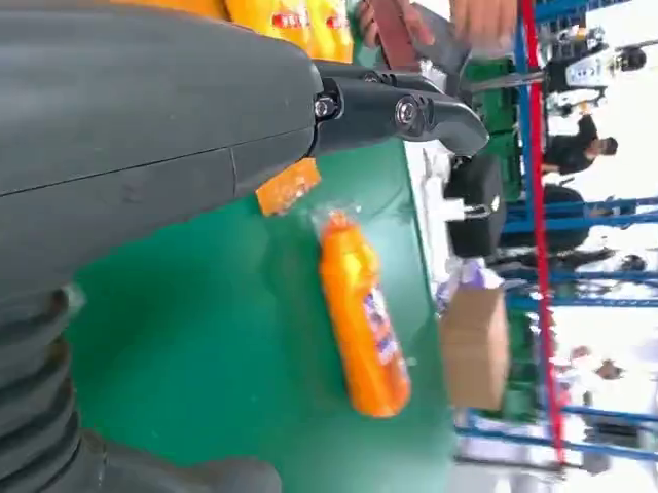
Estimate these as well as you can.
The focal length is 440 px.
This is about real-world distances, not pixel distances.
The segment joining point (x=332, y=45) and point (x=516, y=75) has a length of 214.7 cm.
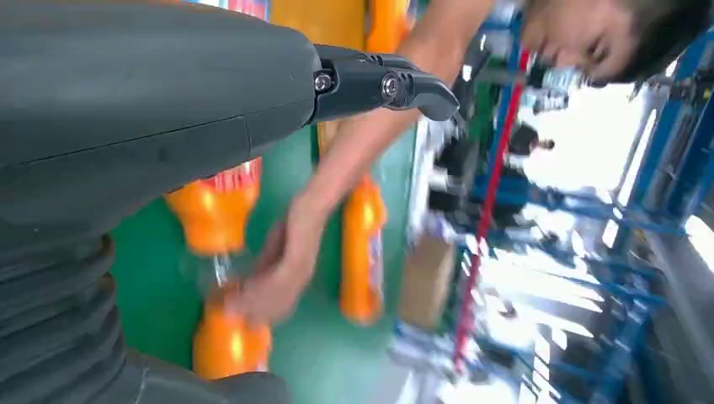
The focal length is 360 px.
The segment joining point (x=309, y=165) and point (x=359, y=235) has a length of 16.4 cm.
